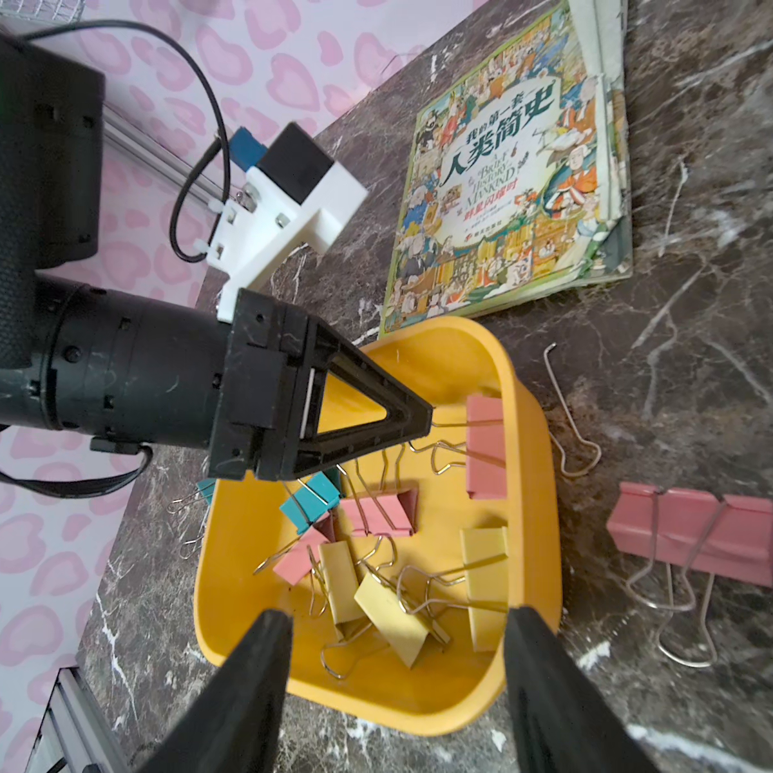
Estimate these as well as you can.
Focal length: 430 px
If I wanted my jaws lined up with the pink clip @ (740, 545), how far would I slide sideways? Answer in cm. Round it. Right 12 cm
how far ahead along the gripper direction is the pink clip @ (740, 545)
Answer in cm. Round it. ~5 cm
